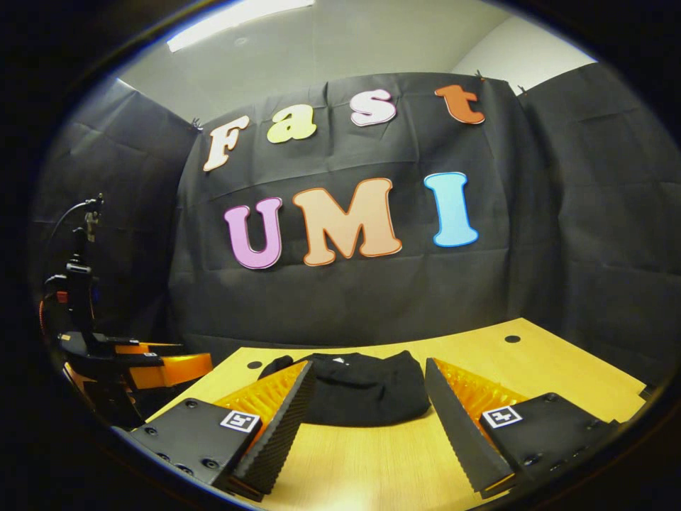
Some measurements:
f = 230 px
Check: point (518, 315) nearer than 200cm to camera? yes
